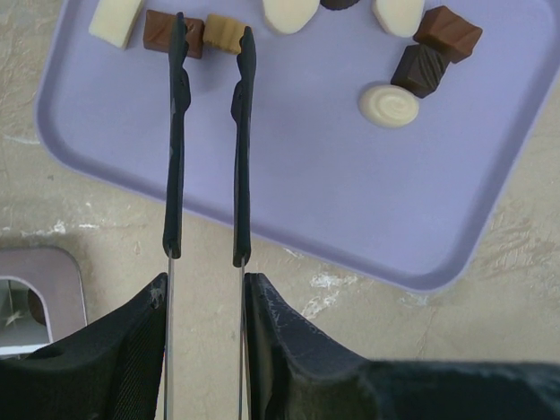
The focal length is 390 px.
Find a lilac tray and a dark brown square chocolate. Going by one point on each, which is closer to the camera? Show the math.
Lilac tray: pixel (375, 196), depth: about 26.9 cm
Dark brown square chocolate: pixel (446, 32), depth: about 23.8 cm
Depths: 23.8 < 26.9
Closer to the camera: dark brown square chocolate
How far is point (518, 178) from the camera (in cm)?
27.8
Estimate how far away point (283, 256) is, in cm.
27.4
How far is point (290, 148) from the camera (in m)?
0.26
